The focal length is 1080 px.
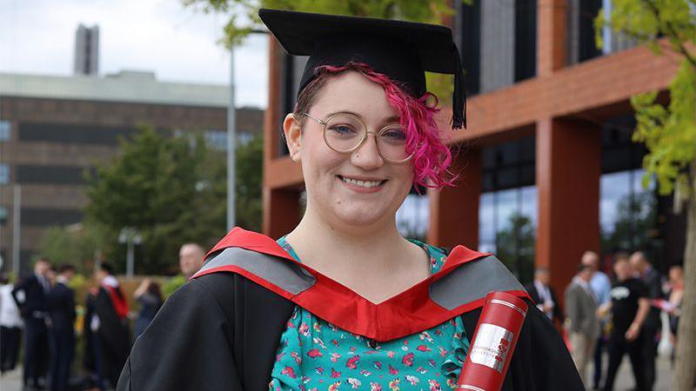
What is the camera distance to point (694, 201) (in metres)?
7.71

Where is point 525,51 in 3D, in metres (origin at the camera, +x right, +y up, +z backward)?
(3.90, 3.15, -23.58)

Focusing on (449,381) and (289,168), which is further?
(289,168)

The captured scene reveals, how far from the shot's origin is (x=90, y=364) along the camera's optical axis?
15.2 meters

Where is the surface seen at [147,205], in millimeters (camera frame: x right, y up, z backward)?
(-8440, -421, -45312)

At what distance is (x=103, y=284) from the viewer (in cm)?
1406

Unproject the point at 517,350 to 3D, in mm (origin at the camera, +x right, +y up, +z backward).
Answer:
(397, -365, -2527)

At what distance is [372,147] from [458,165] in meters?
0.48

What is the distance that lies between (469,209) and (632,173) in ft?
12.9

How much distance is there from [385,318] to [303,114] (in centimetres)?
53

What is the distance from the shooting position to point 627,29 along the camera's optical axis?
8062 mm

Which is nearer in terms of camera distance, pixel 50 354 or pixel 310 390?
pixel 310 390

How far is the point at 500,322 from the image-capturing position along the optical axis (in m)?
2.29

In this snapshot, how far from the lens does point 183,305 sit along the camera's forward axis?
7.79 feet

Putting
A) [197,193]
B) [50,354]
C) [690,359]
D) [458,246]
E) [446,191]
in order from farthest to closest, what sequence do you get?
[197,193]
[446,191]
[50,354]
[690,359]
[458,246]

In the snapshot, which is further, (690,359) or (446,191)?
(446,191)

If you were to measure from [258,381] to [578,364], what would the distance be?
1167cm

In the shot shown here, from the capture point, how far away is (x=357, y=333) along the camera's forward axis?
2398 mm

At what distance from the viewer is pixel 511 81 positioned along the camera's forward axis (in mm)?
23844

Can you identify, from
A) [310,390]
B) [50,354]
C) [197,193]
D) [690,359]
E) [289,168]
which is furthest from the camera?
[197,193]

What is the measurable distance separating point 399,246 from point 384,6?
6.87 meters

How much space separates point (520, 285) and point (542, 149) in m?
19.3

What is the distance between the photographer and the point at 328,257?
255cm
